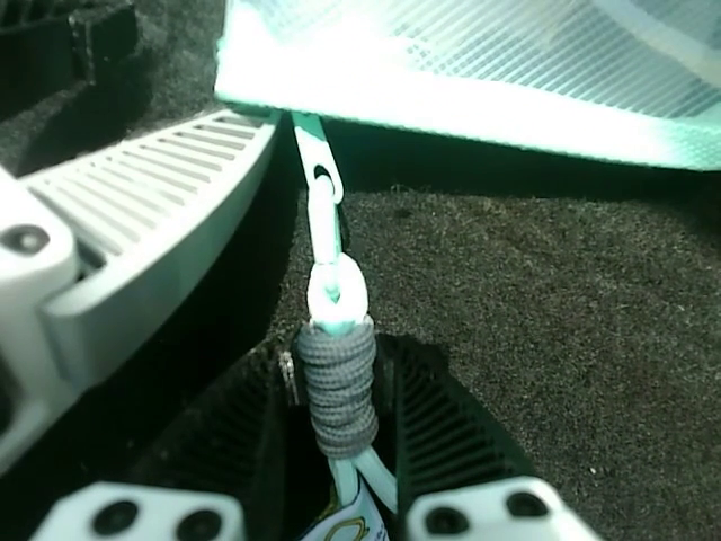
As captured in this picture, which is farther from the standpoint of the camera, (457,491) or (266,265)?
(266,265)

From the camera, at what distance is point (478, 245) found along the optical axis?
0.468 ft

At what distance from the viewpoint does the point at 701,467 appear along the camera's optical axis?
156 mm

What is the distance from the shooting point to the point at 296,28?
0.12 meters

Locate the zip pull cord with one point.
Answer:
[338,410]

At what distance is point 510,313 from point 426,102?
0.217 feet

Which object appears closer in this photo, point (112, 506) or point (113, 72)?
point (112, 506)

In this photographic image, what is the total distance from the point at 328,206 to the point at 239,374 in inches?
1.60

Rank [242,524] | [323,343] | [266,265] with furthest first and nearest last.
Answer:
1. [266,265]
2. [323,343]
3. [242,524]

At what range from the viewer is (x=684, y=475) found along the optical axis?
0.16 metres

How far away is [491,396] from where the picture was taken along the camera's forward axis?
0.498 ft

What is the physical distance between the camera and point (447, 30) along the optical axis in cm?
11.8

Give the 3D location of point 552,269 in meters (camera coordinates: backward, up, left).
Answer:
(-0.145, -0.002, -0.056)

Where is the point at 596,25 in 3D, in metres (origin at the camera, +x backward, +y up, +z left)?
(-0.120, 0.056, -0.056)

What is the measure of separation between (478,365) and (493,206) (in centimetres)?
4.6

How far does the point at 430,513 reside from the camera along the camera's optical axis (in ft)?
0.24

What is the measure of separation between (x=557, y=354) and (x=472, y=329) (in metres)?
0.03

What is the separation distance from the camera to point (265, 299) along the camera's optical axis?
0.475ft
